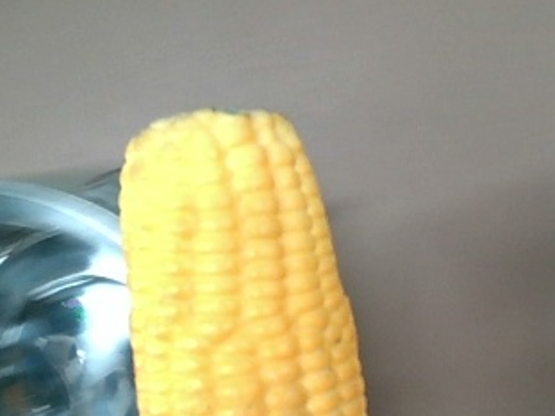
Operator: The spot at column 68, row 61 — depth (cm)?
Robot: Its depth is about 44.0 cm.
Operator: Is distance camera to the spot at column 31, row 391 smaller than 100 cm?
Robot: yes
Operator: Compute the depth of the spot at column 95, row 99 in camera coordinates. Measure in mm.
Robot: It's about 437 mm away.
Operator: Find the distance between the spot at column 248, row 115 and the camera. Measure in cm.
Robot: 13.8 cm from the camera.
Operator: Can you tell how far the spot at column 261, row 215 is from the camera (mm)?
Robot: Looks like 130 mm.
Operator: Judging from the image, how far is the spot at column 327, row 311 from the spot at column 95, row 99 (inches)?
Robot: It comes to 13.3 in.
